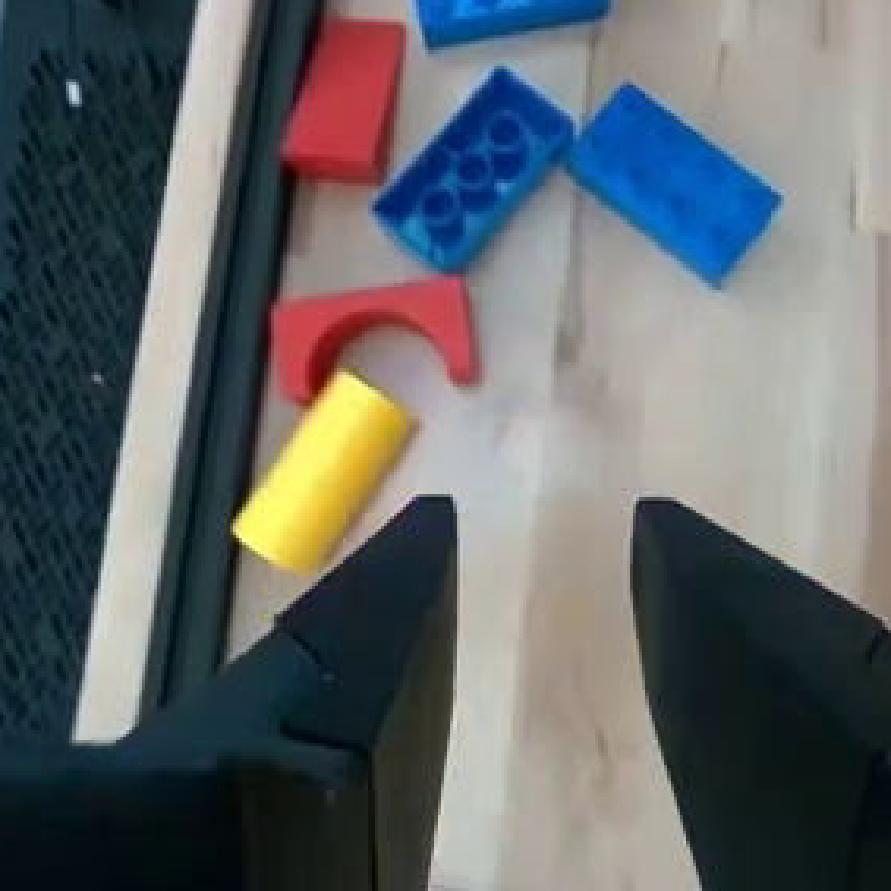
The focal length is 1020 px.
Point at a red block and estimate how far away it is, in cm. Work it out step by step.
Location: (341, 118)
Endpoints: (302, 91), (392, 106)
Size in the image = √((392 − 302)² + (106 − 91)²) = 91 px
Real size ≈ 3.1 cm
Depth = focal length × real size ÷ size in the image = 1020 × 3.1 ÷ 91 = 34.7 cm
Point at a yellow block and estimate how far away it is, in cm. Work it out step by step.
Location: (351, 439)
Endpoints: (268, 561), (379, 393)
Size in the image = √((379 − 268)² + (561 − 393)²) = 201 px
Real size ≈ 6.0 cm
Depth = focal length × real size ÷ size in the image = 1020 × 6.0 ÷ 201 = 30.4 cm
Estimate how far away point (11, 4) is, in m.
0.67
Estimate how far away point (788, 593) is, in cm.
7.9
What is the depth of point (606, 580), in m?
0.32
